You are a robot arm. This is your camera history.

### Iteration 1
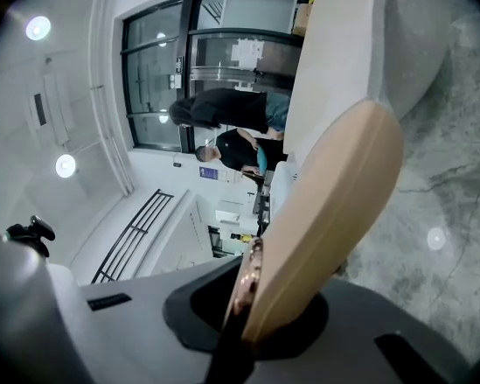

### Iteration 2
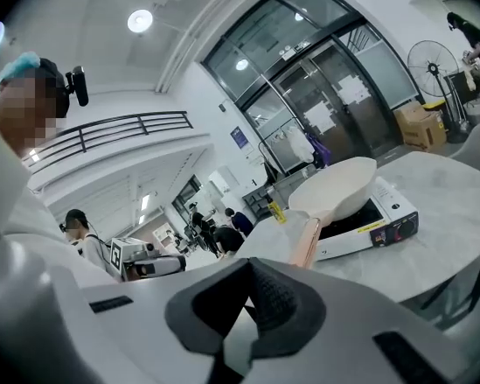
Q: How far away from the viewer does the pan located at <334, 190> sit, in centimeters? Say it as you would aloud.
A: forty-four centimetres
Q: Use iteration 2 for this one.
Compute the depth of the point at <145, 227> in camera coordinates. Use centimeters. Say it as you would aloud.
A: four hundred eighteen centimetres
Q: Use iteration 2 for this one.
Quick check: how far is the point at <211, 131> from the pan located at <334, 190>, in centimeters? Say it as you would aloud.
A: three hundred forty-eight centimetres
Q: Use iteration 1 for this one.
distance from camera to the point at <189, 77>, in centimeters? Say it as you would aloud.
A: two hundred twelve centimetres
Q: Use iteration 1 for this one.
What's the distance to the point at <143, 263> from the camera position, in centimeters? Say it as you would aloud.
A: two hundred nine centimetres
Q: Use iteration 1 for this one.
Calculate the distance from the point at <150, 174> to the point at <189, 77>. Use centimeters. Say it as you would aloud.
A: two hundred seventy-six centimetres
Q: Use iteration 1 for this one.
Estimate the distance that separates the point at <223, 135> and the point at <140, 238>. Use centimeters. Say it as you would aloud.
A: two hundred ninety-five centimetres
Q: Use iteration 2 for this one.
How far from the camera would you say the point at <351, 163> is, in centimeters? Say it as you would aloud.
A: thirty-eight centimetres
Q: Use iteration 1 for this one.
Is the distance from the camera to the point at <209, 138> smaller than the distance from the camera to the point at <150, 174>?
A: yep
